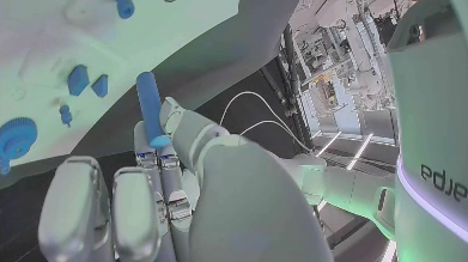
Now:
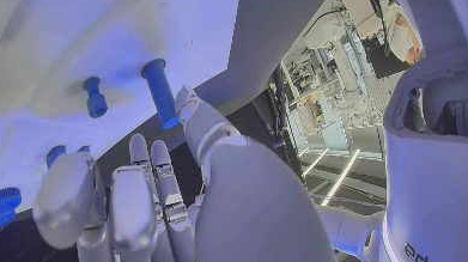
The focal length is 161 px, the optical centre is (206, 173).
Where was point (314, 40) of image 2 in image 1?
[326, 17]
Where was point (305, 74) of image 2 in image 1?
[317, 55]
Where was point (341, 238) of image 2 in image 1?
[355, 200]
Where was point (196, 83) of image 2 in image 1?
[210, 25]
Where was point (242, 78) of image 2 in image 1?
[252, 32]
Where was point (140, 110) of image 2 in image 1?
[157, 45]
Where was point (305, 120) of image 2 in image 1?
[317, 101]
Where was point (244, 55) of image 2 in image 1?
[254, 2]
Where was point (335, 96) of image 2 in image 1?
[348, 77]
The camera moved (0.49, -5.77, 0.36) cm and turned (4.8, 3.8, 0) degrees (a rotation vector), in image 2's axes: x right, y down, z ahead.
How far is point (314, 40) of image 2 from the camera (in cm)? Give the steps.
In image 1: (326, 17)
Lens distortion: too large to triangulate
Depth ≈ 167.8 cm
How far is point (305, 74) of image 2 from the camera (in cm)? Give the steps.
In image 1: (317, 55)
Lens distortion: too large to triangulate
Depth ≈ 312.2 cm
